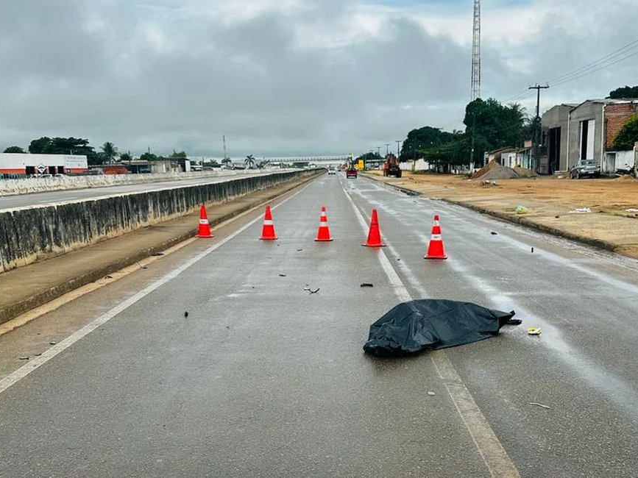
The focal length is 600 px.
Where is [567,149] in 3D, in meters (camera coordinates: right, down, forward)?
(27.65, -9.94, 65.63)

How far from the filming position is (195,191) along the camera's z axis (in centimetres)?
2236

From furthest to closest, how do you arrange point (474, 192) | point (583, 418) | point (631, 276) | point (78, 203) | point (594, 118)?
1. point (594, 118)
2. point (474, 192)
3. point (78, 203)
4. point (631, 276)
5. point (583, 418)

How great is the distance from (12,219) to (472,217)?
1432 centimetres

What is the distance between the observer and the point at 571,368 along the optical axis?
4848mm

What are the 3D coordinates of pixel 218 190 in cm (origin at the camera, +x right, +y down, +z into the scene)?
(-447, -217, 2655)

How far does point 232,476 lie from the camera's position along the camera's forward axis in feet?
10.7

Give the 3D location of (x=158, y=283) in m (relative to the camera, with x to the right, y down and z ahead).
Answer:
(-2.33, 0.65, 8.72)

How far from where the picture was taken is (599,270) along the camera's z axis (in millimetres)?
9361

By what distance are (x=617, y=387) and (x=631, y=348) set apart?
109cm

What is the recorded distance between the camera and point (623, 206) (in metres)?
21.2

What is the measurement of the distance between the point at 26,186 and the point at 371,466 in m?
40.3

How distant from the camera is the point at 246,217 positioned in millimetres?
21143

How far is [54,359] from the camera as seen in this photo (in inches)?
208

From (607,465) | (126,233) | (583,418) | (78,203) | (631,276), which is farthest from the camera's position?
(126,233)

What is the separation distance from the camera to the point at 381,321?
579 cm

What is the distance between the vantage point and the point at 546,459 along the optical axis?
3.38 meters

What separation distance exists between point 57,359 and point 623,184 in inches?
1681

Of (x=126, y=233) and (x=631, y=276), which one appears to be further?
(x=126, y=233)

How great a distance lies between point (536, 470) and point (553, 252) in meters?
8.86

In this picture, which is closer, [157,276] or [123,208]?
[157,276]

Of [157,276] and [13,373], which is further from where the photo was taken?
[157,276]

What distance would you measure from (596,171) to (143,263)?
52.4m
